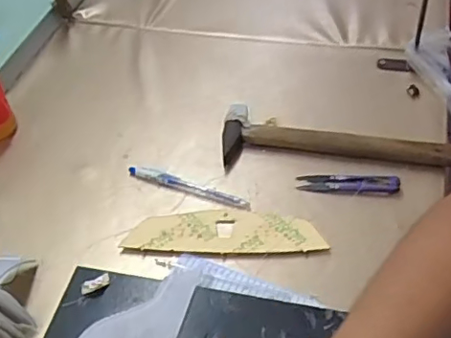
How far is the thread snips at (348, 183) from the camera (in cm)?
56.6
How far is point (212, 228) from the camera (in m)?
0.536
